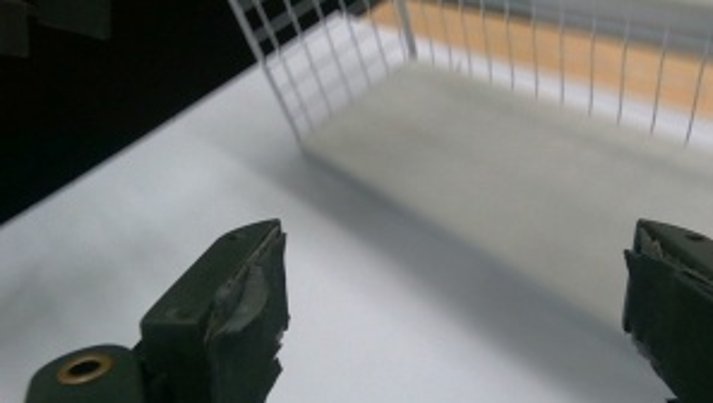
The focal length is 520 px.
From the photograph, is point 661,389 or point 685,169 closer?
point 661,389

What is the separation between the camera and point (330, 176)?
1.517 feet

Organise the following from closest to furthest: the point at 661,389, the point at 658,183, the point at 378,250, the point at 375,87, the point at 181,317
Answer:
the point at 181,317
the point at 661,389
the point at 658,183
the point at 378,250
the point at 375,87

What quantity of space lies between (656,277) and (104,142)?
1.13 metres

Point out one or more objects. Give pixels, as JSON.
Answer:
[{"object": "wires", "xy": [560, 56]}]

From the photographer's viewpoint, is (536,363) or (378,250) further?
(378,250)

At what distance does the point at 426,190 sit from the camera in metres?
0.39

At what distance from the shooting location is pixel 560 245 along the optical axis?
31.8 cm

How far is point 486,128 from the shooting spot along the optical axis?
42.1 cm

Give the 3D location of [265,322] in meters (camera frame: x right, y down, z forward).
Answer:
(-0.015, 0.020, 0.086)

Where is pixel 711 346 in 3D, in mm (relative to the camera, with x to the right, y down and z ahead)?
(52, 21, 70)

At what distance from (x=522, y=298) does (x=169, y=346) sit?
0.28 m

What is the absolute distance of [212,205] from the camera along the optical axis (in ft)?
1.59

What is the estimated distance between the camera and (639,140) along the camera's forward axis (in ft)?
1.18

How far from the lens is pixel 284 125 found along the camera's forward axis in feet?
1.78

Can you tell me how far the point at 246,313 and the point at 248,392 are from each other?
0.039ft

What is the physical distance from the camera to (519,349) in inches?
11.62

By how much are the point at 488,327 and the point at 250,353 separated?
0.26m
